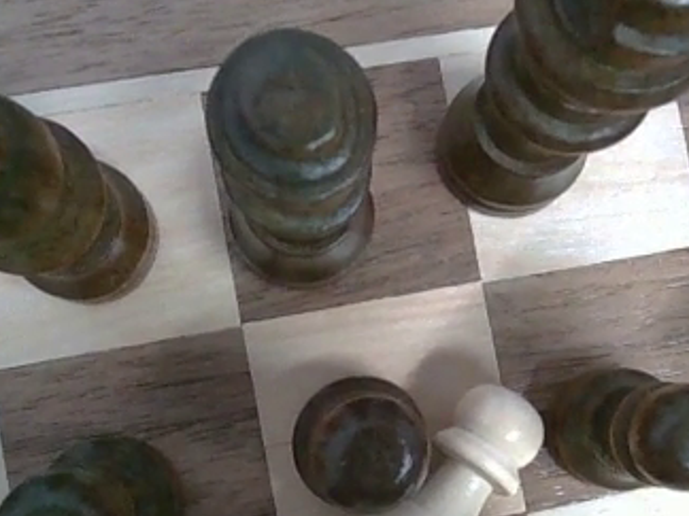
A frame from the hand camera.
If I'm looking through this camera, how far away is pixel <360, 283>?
About 10.5 cm.
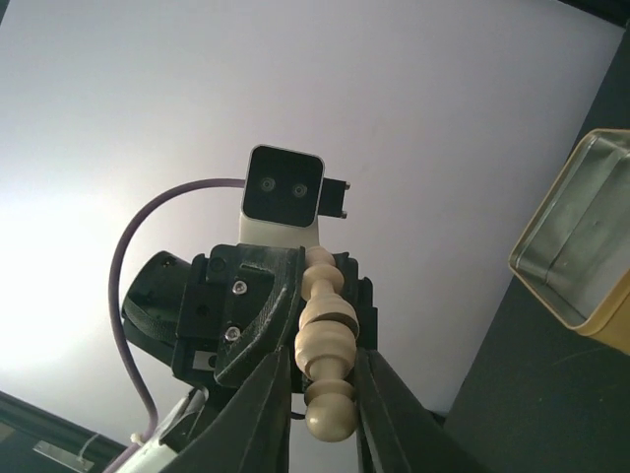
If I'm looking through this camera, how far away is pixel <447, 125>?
About 64.2 cm.
